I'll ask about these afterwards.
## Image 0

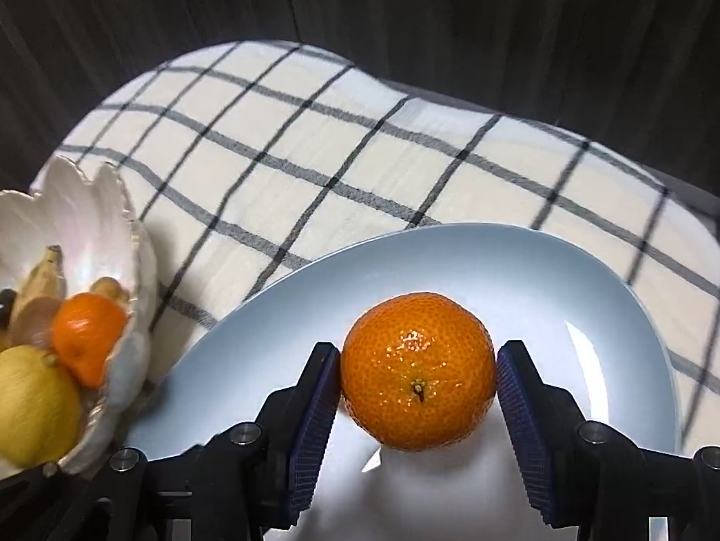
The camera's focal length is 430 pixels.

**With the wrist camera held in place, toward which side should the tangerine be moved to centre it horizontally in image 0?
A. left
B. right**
B.

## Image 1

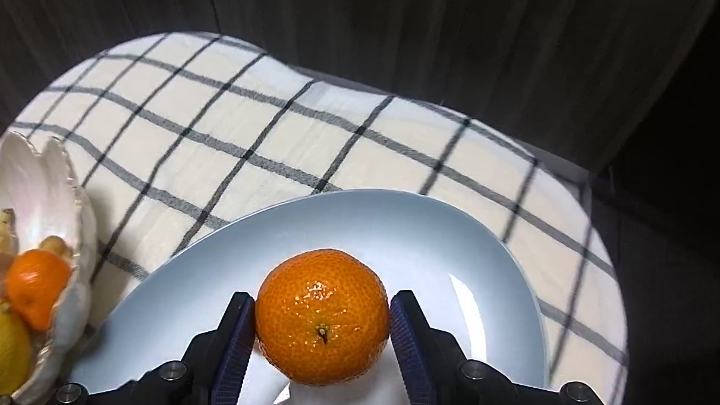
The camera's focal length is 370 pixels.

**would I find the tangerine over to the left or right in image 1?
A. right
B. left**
B.

